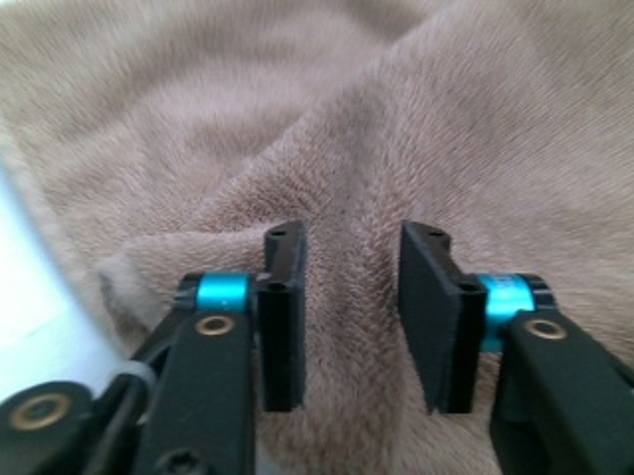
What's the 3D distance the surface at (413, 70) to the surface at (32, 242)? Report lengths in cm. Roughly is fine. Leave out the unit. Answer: 15
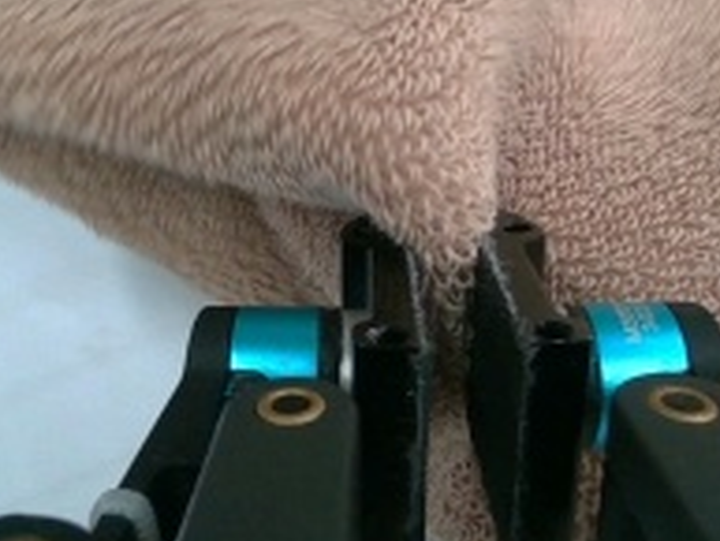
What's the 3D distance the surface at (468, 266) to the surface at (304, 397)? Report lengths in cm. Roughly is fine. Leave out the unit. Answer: 4
